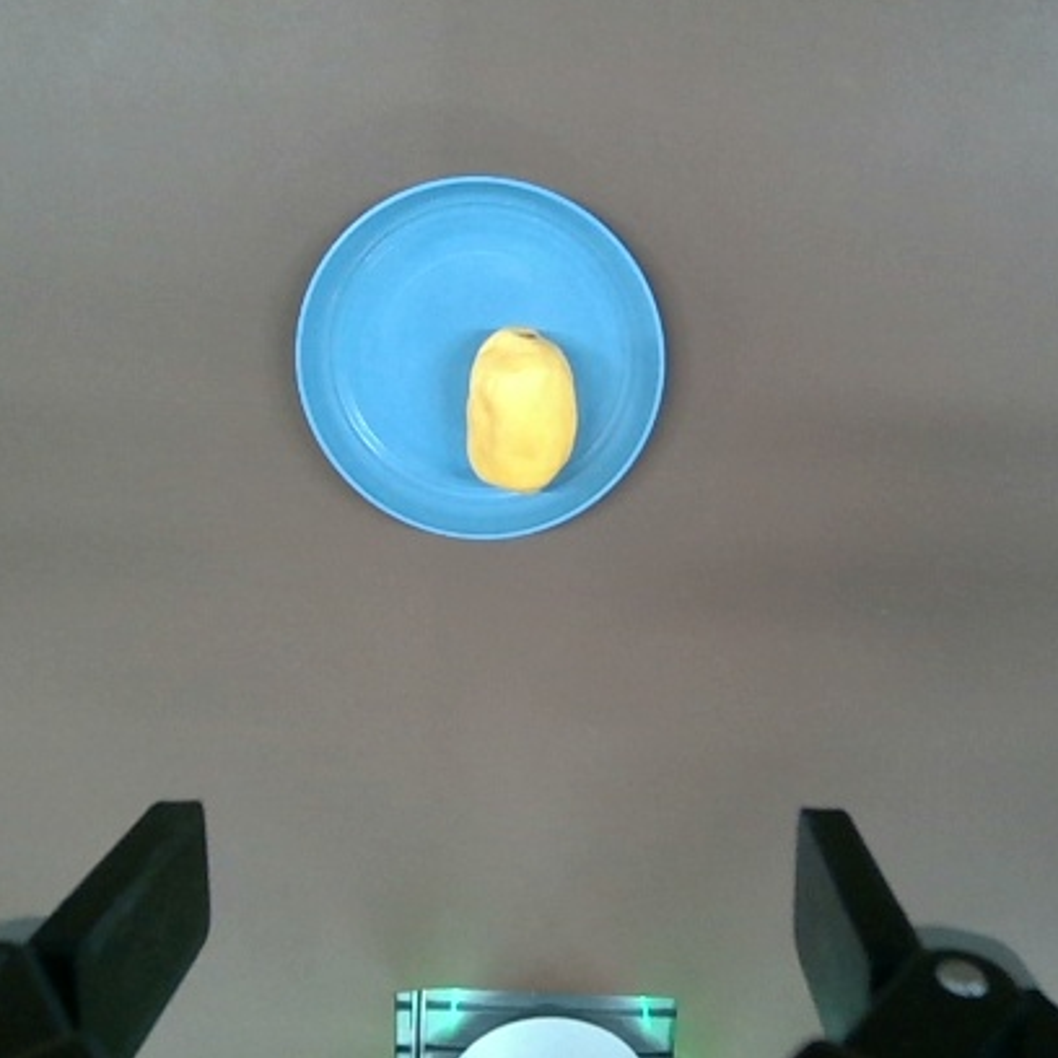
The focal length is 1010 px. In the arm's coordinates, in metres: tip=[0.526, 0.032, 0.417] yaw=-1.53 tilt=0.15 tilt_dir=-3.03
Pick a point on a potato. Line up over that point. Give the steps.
Potato: pixel (522, 390)
Spot straight below the gripper: (539, 397)
Error right in the picture ≈ -0.009 m
Error up in the picture ≈ 0.004 m
Picture right, in the arm's axes = (cos(yaw), sin(yaw)) = (cos(-1.53), sin(-1.53)) = (0.041, -0.999)
Picture up, in the arm's axes = (-sin(yaw), cos(yaw)) = (0.999, 0.041)
Move = error right * picture right + error up * picture up = -0.009 * (0.041, -0.999) + 0.004 * (0.999, 0.041) = (0.004, 0.009) m
New position = tip + move = (0.526, 0.032) + (0.004, 0.009) = (0.530, 0.041) m
Distance to move = sqrt(0.004^2 + 0.009^2) = 0.010 m
Lined up to begin with (within 0.02 m)? 0.010 < 0.02, so yes
